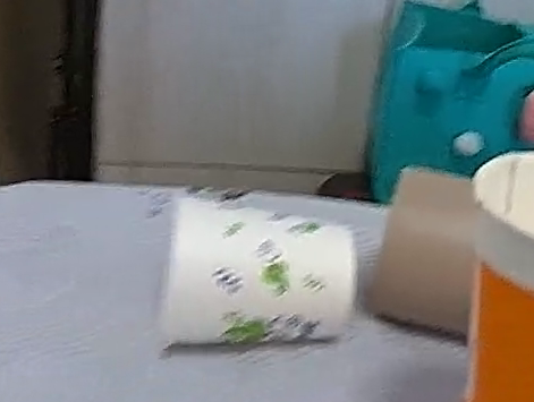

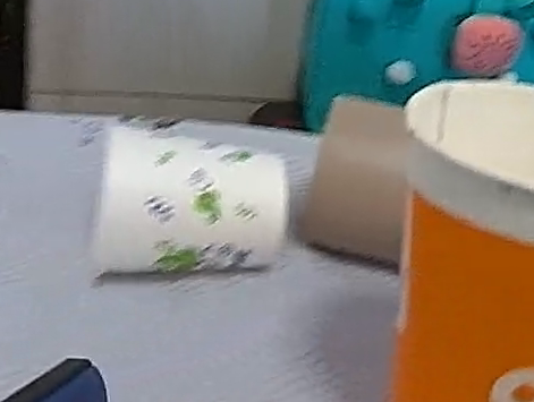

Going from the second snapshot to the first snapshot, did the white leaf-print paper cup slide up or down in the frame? down
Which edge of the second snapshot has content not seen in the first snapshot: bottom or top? bottom
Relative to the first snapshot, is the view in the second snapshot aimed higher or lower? lower
